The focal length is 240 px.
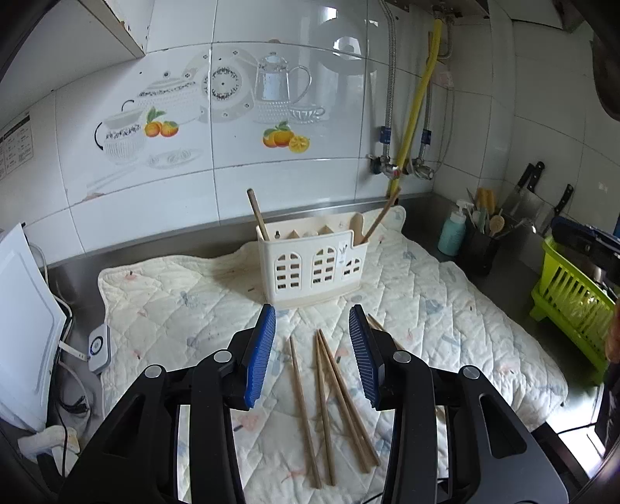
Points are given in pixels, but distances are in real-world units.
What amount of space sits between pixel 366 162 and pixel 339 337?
1.343 ft

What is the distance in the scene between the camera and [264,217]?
486 millimetres

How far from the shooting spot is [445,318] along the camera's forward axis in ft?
1.298

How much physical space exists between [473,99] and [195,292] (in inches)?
34.02

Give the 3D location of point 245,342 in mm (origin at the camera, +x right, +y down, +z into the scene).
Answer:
(-27, 38, 91)

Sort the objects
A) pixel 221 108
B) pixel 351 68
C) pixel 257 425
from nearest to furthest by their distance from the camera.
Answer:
pixel 257 425 < pixel 221 108 < pixel 351 68

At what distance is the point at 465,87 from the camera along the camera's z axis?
46.6 cm

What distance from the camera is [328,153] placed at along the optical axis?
0.494 metres

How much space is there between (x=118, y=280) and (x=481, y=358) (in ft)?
2.304

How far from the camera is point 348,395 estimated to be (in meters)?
0.276

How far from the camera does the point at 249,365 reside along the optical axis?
0.073 meters

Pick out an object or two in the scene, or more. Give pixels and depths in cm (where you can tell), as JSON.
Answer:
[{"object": "green dish rack", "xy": [569, 298]}, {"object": "white slotted caddy", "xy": [314, 267], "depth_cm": 39.1}, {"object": "white appliance", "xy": [23, 318]}, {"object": "quilted mat", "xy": [174, 294], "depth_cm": 42.0}]

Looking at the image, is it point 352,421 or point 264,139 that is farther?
point 264,139

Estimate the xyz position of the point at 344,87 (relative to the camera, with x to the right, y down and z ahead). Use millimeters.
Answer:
(69, -349, 424)

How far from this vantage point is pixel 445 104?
0.554 meters

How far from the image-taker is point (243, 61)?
1.037ft

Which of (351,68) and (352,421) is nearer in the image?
(352,421)

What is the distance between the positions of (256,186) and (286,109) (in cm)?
16.9
